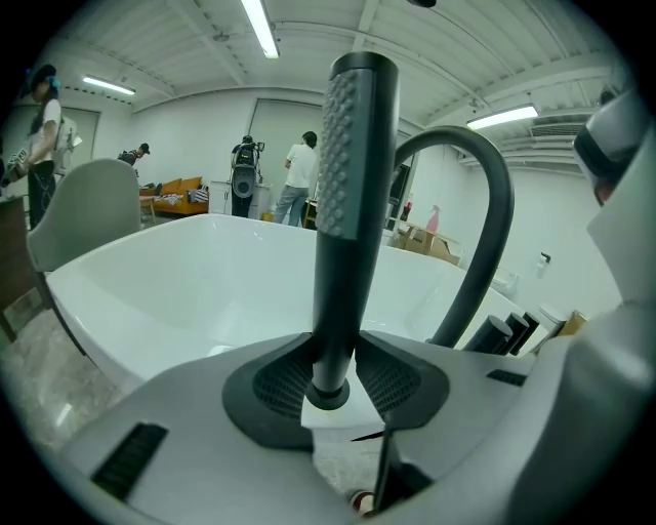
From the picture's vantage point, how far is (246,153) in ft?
5.591

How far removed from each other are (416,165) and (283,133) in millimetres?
2764

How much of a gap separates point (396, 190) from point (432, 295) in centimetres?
295.0

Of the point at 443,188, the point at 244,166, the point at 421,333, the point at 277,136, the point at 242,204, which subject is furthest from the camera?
the point at 443,188

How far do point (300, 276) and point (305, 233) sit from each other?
8.76 inches

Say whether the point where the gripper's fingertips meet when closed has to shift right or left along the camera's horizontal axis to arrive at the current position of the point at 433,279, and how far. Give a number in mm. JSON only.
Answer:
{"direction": "right", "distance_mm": 636}

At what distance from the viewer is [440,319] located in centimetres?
75.2

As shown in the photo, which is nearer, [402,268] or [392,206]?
[402,268]

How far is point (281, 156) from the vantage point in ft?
8.487

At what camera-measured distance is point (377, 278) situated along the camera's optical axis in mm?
844

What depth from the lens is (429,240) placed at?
2.137 metres

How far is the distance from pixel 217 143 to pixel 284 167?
4.891ft

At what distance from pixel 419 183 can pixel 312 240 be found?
329.9cm

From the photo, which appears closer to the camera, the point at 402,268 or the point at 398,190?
the point at 402,268

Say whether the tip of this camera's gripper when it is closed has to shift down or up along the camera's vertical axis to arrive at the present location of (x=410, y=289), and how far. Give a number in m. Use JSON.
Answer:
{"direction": "down", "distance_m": 0.114}

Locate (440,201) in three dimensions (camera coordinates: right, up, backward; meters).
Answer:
(2.515, 1.393, -2.999)

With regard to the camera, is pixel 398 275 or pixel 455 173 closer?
pixel 398 275

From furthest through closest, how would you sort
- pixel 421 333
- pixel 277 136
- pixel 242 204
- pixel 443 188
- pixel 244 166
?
1. pixel 443 188
2. pixel 277 136
3. pixel 242 204
4. pixel 244 166
5. pixel 421 333

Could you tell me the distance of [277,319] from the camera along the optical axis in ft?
2.476

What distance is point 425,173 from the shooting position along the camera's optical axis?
2.778 metres

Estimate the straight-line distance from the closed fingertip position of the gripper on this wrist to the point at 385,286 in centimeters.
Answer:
81.0

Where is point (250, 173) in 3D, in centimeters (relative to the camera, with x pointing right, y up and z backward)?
(-102.3, 113.5, -170.9)

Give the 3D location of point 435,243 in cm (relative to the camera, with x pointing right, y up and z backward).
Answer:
(160.2, 28.5, -211.1)

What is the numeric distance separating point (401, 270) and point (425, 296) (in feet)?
0.837

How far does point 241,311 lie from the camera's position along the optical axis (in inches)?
28.58

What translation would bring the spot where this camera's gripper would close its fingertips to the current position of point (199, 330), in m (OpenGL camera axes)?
(-0.533, -0.222, -0.374)

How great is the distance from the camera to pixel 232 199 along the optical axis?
2.072 meters
